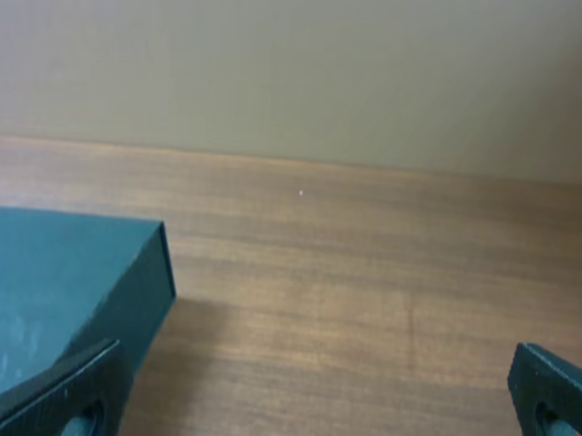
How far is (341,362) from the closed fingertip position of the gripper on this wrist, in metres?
0.225

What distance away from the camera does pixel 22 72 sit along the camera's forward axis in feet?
2.049

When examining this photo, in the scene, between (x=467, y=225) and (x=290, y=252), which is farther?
(x=467, y=225)

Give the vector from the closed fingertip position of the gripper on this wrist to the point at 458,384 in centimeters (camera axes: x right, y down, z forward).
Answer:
(11.9, 9.1, 19.1)

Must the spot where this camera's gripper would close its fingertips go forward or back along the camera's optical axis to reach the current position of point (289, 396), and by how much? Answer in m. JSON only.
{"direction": "forward", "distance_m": 0.185}

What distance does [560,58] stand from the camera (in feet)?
1.630

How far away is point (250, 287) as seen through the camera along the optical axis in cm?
37.6

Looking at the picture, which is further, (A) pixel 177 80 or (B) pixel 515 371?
(A) pixel 177 80

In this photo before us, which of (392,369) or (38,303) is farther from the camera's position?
(392,369)

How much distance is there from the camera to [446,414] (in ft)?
0.874

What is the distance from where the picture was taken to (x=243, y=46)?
0.554 m

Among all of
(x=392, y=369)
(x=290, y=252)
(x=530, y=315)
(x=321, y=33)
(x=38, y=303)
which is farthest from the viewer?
(x=321, y=33)

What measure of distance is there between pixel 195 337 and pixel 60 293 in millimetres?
110

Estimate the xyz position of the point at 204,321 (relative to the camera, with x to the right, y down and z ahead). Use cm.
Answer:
(-7.2, 8.8, 34.0)

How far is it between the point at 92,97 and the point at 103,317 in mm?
493

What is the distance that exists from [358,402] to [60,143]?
24.49 inches

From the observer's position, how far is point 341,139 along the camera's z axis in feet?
1.981

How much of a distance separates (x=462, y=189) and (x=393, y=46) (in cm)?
22.5

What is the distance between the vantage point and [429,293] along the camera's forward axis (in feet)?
1.218

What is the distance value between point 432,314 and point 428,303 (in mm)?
14

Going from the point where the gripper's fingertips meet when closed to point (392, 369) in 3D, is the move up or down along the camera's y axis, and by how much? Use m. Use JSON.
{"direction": "down", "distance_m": 0.083}

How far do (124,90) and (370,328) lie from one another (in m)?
0.515

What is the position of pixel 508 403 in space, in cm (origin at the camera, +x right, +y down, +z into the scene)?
(15.8, 13.5, 27.2)

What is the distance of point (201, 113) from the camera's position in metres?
0.616

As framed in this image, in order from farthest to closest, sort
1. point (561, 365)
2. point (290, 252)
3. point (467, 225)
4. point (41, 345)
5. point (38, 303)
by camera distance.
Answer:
point (467, 225) → point (290, 252) → point (38, 303) → point (41, 345) → point (561, 365)

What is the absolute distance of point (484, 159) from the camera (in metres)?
0.585

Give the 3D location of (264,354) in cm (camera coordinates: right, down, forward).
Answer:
(-2.0, 10.7, 31.0)
